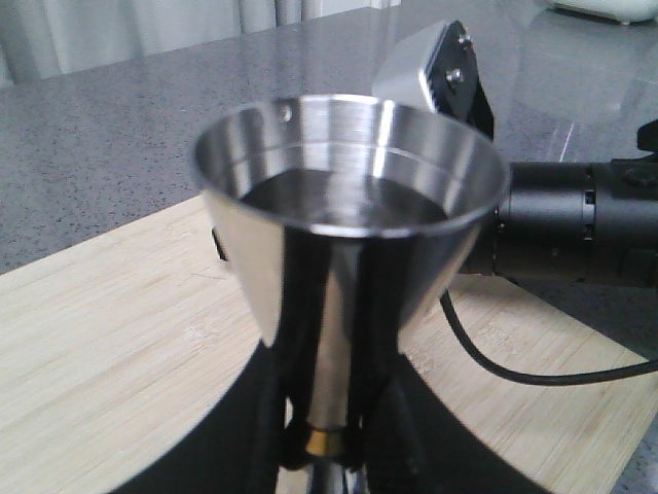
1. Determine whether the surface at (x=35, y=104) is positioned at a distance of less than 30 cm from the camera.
No.
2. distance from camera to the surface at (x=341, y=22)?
Maybe 76.9 cm.
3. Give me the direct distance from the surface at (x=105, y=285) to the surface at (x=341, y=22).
Best guess: 61.6 cm.
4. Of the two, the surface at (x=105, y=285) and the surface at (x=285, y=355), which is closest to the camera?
The surface at (x=285, y=355) is the nearer one.
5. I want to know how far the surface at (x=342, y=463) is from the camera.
That's 8.9 cm.
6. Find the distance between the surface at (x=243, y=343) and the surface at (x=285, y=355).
Estimated: 17.0 cm.
